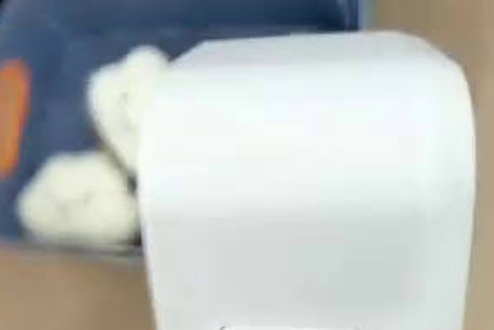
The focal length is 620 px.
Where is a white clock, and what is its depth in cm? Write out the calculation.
Position in the image: (304, 249)
Endpoints: (154, 304), (464, 296)
Span in pixels = √((464 - 154)² + (304 - 296)²) = 310 px
True span ≈ 4.5 cm
Depth = focal length × true span / span in pixels = 620 × 4.5 / 310 = 9.0 cm
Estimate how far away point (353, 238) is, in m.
0.082
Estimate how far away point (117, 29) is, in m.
0.488
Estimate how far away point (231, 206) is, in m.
0.081
